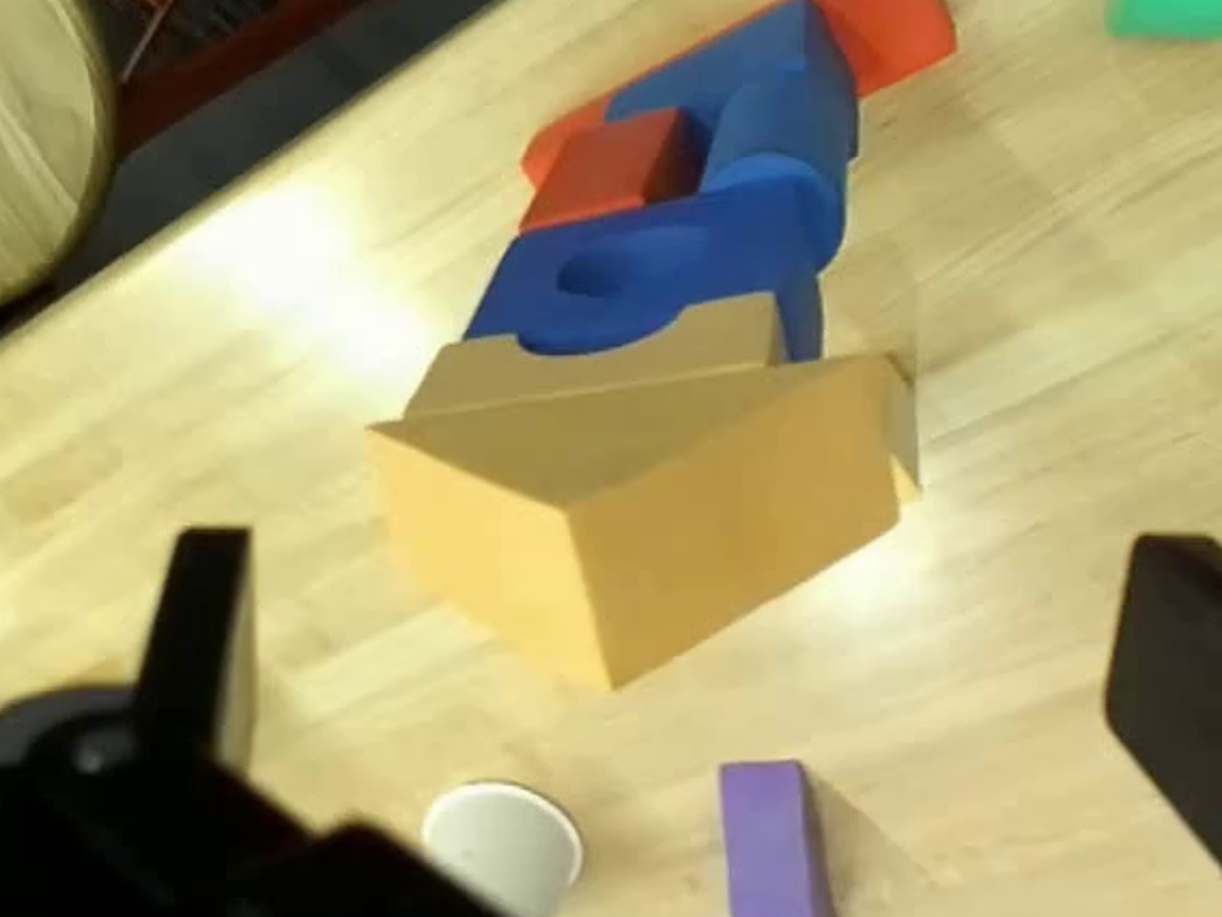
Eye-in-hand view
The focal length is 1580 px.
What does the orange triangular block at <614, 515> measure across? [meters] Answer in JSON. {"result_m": 0.052}
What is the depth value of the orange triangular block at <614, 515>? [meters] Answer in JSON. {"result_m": 0.271}
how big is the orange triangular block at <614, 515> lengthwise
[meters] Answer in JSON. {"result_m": 0.096}
